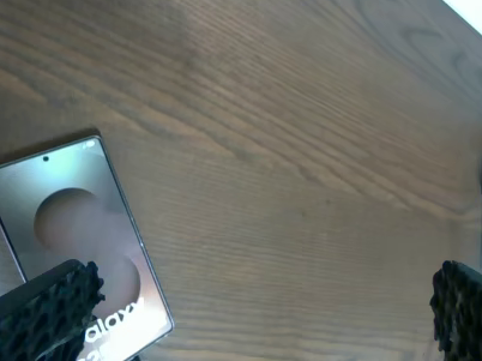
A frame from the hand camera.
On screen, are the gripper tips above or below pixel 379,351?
Above
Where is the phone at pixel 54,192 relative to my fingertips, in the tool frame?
Left by 14.6 cm; down by 7.5 cm; forward by 15.5 cm
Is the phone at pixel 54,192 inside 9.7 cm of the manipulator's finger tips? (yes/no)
No
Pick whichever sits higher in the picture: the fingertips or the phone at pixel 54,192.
The phone at pixel 54,192
